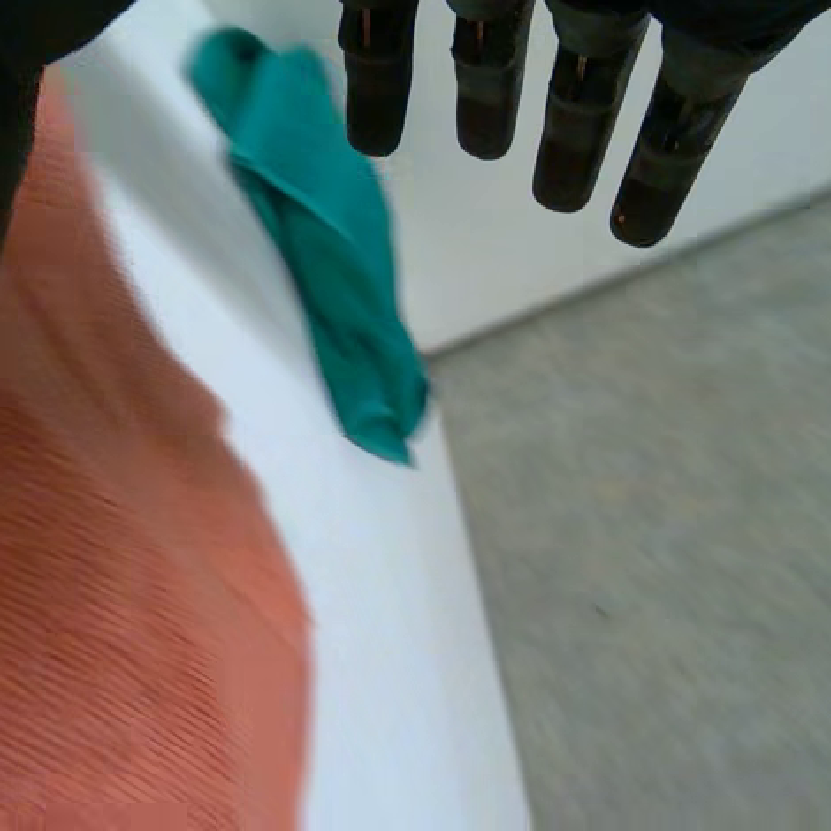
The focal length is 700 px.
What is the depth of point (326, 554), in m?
0.353
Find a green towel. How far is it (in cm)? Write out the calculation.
Position in the image: (315, 195)
Opposite edges: (241, 30), (415, 429)
Size in the image = √((415 − 241)² + (429 − 30)²) = 435 px
Actual size ≈ 30.8 cm
Distance from the camera = focal length × actual size / size in the image = 700 × 30.8 / 435 = 49.6 cm
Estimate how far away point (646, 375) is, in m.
0.709
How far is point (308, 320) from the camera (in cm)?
45.2
